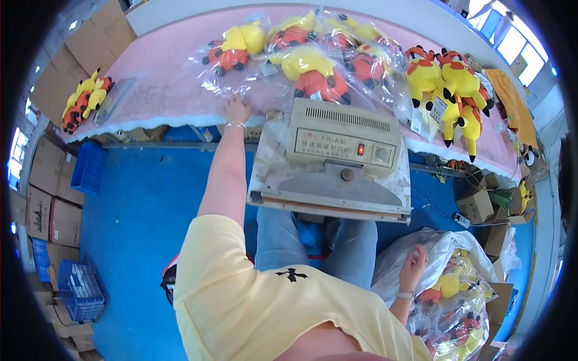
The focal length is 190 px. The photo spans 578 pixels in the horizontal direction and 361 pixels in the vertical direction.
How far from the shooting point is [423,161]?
126.3 centimetres

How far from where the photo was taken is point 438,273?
553 mm

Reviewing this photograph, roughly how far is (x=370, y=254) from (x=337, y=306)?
44.2 centimetres

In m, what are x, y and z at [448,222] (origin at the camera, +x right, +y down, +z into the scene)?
(1.253, 0.352, 1.041)

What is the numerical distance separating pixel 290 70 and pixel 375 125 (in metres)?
0.320

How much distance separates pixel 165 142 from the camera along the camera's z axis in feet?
4.163

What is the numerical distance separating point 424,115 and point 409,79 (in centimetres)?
15.3

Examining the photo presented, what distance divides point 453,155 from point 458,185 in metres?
0.890

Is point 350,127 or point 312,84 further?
point 312,84

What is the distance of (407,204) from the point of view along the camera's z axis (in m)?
0.482

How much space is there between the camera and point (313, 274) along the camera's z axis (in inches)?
11.22

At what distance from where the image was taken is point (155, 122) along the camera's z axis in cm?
63.4

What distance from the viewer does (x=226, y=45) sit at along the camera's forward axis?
53.3 cm

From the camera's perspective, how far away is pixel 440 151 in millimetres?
584

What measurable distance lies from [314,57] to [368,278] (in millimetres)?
744

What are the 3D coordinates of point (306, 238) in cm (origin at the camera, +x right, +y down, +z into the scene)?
(9.4, 37.0, 109.1)

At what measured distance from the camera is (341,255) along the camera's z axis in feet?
1.982

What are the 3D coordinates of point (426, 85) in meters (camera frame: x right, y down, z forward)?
(0.514, -0.350, 0.492)

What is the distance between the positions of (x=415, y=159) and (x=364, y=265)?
1074 millimetres
